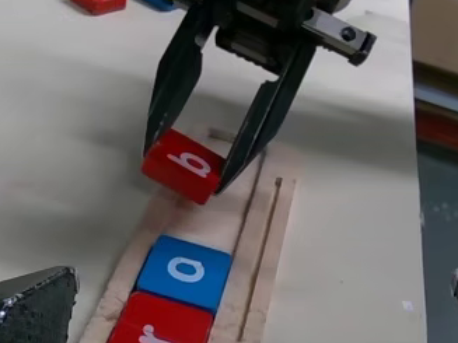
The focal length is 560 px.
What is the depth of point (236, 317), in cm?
21.5
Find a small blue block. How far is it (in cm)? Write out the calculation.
Pixel: (182, 272)
Edges: (147, 260), (224, 284)
Size in the image = sqrt((224 - 147)**2 + (284 - 260)**2) = 81 px
Actual size ~ 3.2 cm
Distance = focal length * actual size / size in the image = 560 * 3.2 / 81 = 22.1 cm
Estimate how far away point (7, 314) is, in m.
0.073
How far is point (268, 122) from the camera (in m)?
0.248
